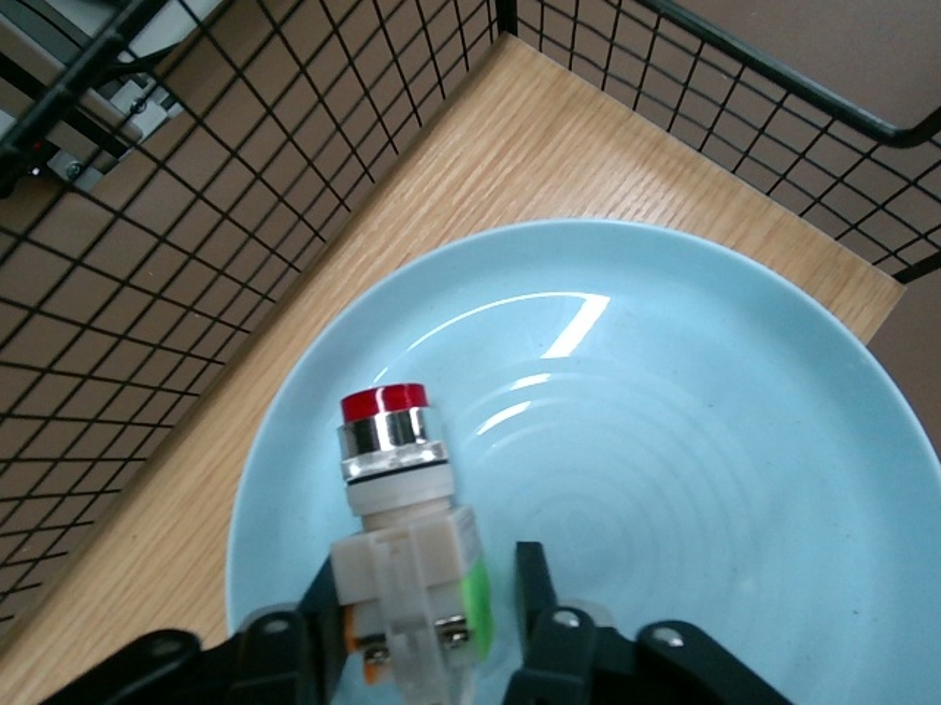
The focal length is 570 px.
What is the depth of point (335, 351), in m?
0.165
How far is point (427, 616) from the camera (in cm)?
13.3
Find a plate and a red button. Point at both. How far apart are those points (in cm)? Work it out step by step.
Plate: at (657, 411), depth: about 16.0 cm
Red button: at (397, 397), depth: about 15.3 cm
Gap across the image: about 7.2 cm
Depth gap = 16.0 - 15.3 = 0.7 cm
Distance = sqrt(gap across the image^2 + depth gap^2) = sqrt(7.2^2 + 0.7^2) = 7.2 cm
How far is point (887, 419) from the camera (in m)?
0.145
